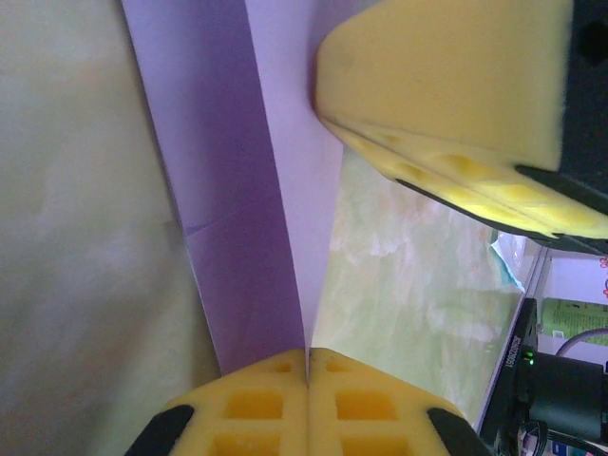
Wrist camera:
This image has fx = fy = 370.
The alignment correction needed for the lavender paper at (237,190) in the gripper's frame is 0.014 meters to the left and 0.043 meters up.
